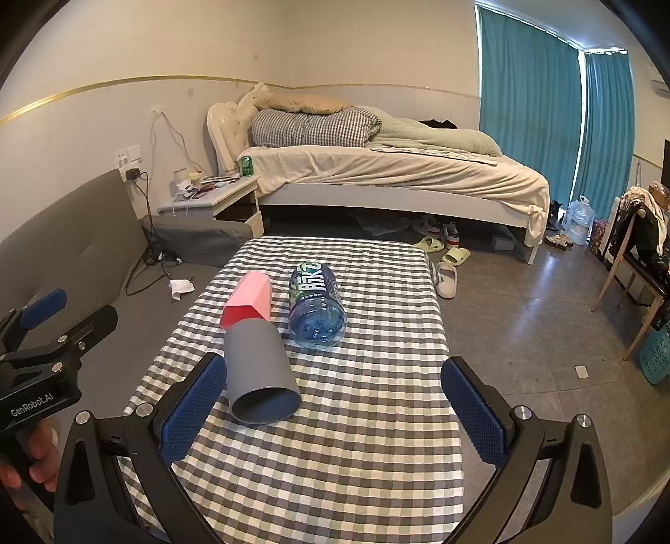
### what is distance of pixel (421, 71) to the camera
(A) 4.307 m
(B) 9.415 m
(C) 1.970 m
(D) 0.901 m
C

### How much more distant than pixel (381, 411) is pixel (299, 89)?
(A) 1.385 m
(B) 3.124 m
(C) 0.923 m
(D) 2.080 m
D

### closer to camera: pixel (305, 389) or pixel (349, 313)?
(A) pixel (349, 313)
(B) pixel (305, 389)
B

### Quick one: depth of pixel (310, 169)?
(A) 0.783 m
(B) 1.419 m
B

### Is pixel (164, 290) more distant from the camera than 1 m?
(A) No
(B) Yes
A

